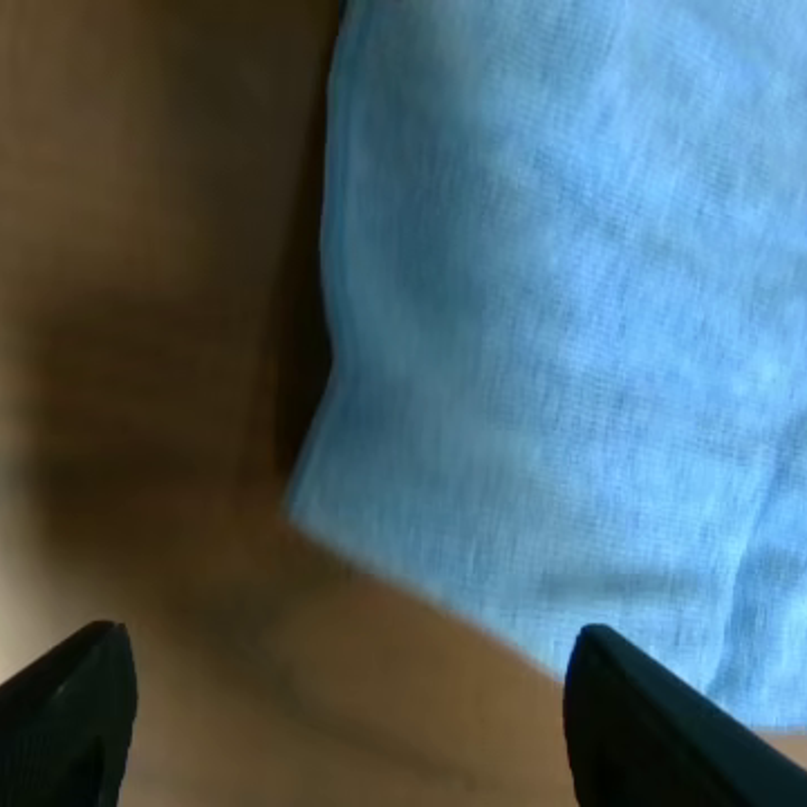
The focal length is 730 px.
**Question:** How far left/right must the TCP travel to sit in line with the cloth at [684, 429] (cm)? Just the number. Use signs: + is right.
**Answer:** 9.1

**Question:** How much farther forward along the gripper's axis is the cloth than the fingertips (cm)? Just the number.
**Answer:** 9.9

